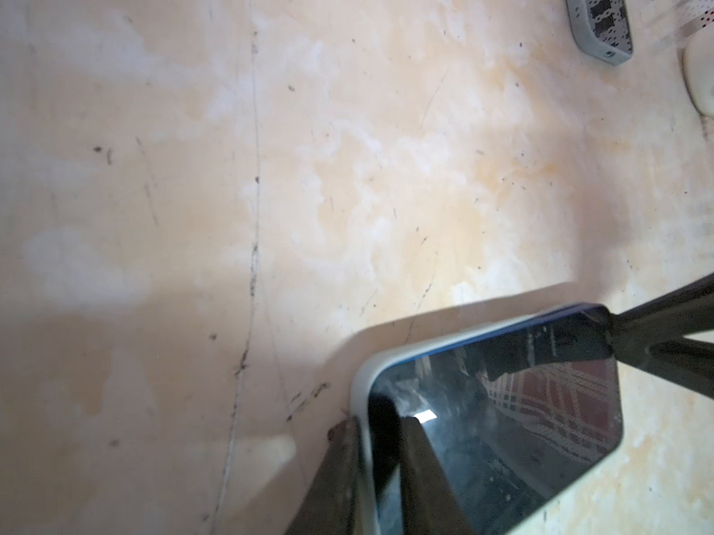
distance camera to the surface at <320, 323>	0.102m.
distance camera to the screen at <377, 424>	0.093m.
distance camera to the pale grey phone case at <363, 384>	0.095m.
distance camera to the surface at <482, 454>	0.108m.
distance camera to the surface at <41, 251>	0.076m.
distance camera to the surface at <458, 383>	0.106m.
